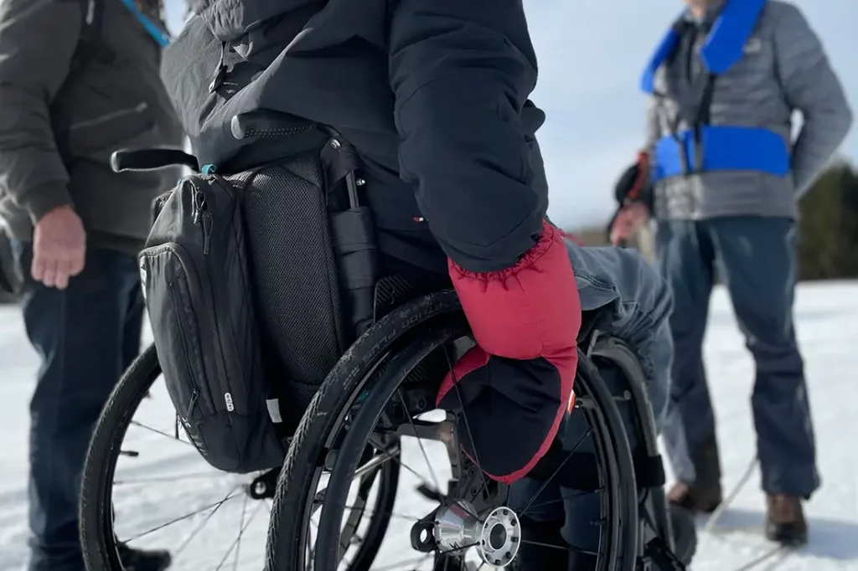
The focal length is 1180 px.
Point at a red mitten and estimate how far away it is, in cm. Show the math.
Pixel: (514, 358)
Opposite edges: (497, 479), (545, 222)
Apparent span = sqrt((545 - 497)^2 + (479 - 222)^2) = 261 px
True span ≈ 33.9 cm
Distance from the camera = focal length * true span / apparent span = 1180 * 33.9 / 261 = 153.3 cm
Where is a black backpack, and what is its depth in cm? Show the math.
Pixel: (255, 295)
Opposite edges: (214, 465), (297, 151)
Apparent span = sqrt((297 - 214)^2 + (465 - 151)^2) = 325 px
True span ≈ 41.7 cm
Distance from the camera = focal length * true span / apparent span = 1180 * 41.7 / 325 = 151.4 cm
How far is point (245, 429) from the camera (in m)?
1.514
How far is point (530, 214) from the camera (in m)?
1.458
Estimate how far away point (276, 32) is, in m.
1.533
